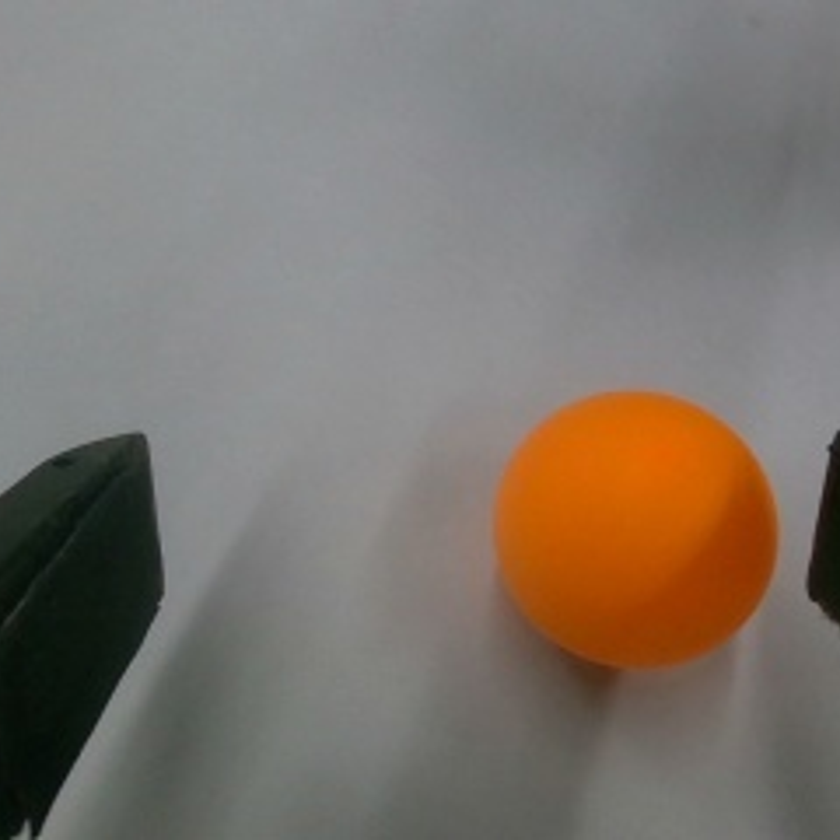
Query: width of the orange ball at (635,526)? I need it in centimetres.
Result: 3.8 centimetres.
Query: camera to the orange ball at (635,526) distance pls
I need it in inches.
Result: 3.8 inches.
